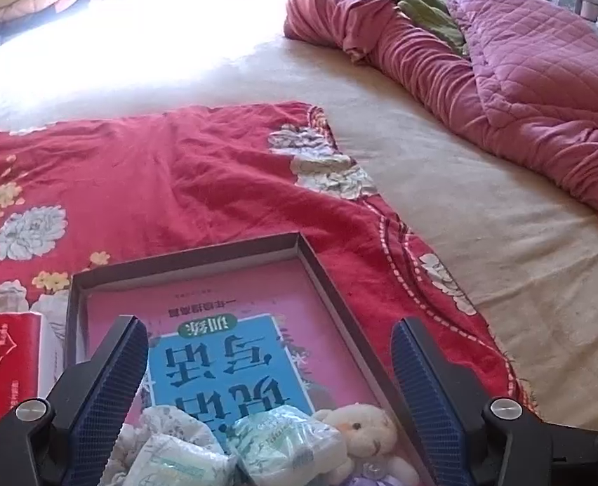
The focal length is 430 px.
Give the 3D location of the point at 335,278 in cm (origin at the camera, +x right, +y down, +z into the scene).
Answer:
(3.5, 3.4, 41.5)

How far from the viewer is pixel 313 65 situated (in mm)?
950

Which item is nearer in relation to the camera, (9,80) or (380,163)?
(380,163)

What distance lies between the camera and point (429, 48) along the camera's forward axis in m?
0.801

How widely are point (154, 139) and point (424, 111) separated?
49.2cm

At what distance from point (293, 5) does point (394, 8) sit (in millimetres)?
303

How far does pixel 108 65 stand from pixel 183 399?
940 millimetres

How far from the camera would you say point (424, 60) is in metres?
0.779

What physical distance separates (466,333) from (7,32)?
6.477 ft

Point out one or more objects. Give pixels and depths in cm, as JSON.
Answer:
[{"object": "small teddy bear", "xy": [366, 437], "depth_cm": 25.3}, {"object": "dark shallow tray", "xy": [184, 265], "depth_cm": 40.2}]

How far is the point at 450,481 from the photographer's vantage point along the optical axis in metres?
0.076

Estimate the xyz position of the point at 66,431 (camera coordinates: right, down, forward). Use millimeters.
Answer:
(-44, 38, 70)

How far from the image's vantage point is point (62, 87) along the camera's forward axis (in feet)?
2.763

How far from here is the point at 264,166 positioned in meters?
0.569

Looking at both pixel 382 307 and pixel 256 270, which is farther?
pixel 256 270

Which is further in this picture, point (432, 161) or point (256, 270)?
point (432, 161)

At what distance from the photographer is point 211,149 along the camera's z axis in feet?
1.944

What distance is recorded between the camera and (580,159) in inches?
20.34
